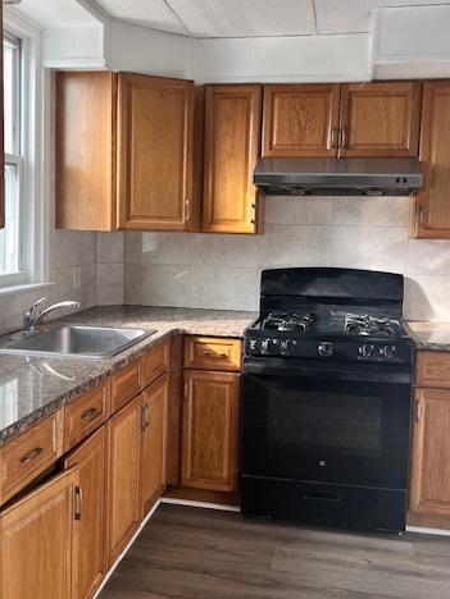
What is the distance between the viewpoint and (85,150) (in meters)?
2.92

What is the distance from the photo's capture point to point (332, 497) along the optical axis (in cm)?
277

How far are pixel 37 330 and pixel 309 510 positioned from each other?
4.91 feet

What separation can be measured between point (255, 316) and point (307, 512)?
1.03m

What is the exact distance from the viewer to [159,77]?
2.94 metres

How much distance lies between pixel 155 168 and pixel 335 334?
4.01 feet

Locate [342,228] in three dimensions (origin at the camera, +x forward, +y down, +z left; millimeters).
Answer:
(3261, -394, -652)

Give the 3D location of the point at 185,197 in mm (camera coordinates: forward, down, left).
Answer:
(3026, -525, 204)

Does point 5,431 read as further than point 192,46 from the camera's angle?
No

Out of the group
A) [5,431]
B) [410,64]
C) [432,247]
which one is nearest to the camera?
[5,431]

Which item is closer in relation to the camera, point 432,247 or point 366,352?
point 366,352

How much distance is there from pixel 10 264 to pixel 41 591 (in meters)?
1.56

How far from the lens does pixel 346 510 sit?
2758 millimetres

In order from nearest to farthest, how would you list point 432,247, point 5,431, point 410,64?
1. point 5,431
2. point 410,64
3. point 432,247

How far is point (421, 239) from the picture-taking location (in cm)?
312

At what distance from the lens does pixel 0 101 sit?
1914 millimetres

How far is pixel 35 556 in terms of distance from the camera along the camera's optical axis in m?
1.57

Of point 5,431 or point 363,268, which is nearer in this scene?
point 5,431

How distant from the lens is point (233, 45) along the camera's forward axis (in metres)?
2.99

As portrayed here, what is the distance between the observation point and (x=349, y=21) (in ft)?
8.83

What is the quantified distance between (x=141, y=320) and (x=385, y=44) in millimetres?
1732

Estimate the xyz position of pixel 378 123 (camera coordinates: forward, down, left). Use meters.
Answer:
(2.91, -0.88, -0.76)

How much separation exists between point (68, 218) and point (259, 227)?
39.0 inches
